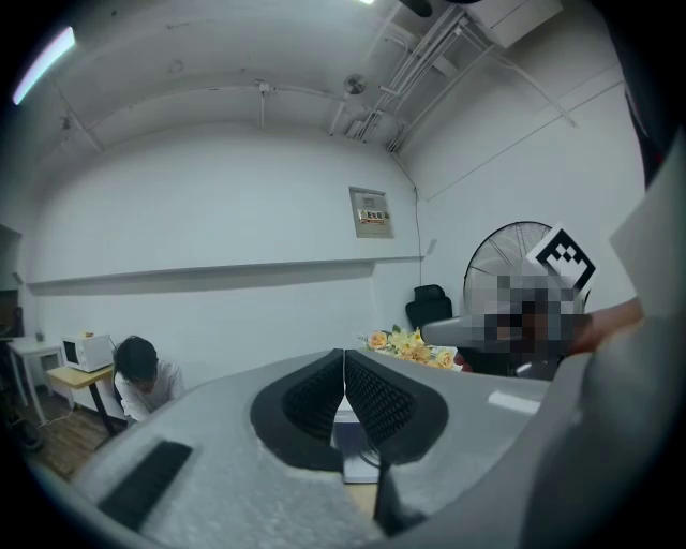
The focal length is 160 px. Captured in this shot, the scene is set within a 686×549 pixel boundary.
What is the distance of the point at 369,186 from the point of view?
62.82 inches

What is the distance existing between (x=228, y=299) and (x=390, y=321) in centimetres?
141.8

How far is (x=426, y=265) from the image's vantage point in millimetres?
1714

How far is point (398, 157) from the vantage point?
1.886m

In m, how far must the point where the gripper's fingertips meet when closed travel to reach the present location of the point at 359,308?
1.390

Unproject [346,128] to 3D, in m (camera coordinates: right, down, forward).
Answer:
(0.042, -1.708, 1.536)

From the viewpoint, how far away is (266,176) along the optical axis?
1.206 m

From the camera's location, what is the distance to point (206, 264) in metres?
0.953

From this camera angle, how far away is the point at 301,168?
1.341 m

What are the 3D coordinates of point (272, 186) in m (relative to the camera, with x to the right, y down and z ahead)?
(-0.598, -0.736, 1.217)

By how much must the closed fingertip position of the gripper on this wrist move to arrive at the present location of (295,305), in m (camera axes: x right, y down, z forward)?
(-0.395, 0.210, 1.154)

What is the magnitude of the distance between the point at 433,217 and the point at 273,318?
75.43 inches

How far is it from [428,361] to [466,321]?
216 mm

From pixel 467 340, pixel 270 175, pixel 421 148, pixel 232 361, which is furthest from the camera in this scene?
pixel 421 148

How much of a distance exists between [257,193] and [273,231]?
1.211 feet

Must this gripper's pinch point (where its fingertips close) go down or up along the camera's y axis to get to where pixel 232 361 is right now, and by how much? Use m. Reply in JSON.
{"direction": "down", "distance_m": 0.637}

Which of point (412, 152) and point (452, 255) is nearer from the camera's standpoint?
point (452, 255)

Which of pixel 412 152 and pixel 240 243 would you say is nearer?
pixel 240 243

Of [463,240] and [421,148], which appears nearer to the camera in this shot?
[463,240]

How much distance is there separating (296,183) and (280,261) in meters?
0.719

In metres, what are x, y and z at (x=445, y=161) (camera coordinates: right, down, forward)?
(1.105, -1.206, 1.376)

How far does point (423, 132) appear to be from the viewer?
147.6 cm

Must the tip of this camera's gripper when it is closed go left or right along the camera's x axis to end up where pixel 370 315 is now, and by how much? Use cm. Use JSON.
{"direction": "right", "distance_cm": 24.9}

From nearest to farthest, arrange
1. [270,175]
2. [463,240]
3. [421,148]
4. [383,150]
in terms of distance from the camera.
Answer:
[270,175] → [463,240] → [421,148] → [383,150]

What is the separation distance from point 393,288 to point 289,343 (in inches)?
42.15

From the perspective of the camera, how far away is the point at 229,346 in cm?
102.6

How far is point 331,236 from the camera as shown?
1344mm
